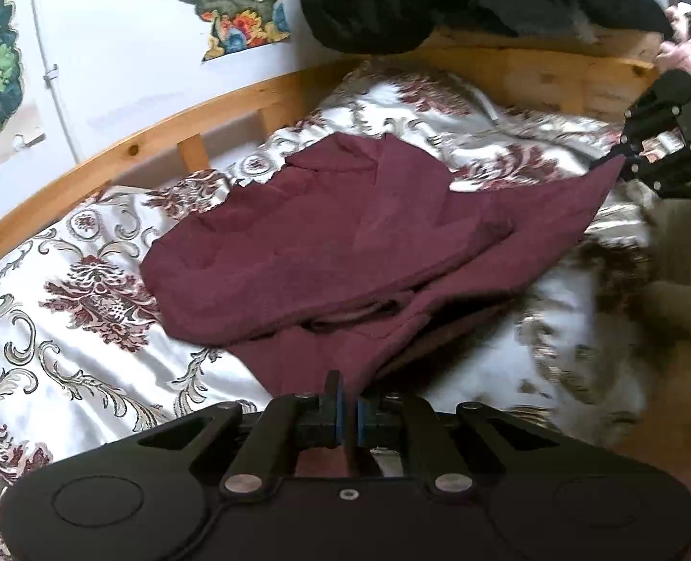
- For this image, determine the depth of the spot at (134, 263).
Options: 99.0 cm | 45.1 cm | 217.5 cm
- 45.1 cm
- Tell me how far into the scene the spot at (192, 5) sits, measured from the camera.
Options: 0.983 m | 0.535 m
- 0.535 m
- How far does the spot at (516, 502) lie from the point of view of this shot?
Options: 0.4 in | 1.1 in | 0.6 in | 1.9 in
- 1.9 in
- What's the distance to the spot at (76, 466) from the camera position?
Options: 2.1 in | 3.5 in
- 2.1 in
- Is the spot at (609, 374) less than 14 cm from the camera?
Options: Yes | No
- No
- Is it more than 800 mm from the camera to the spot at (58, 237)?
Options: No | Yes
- No
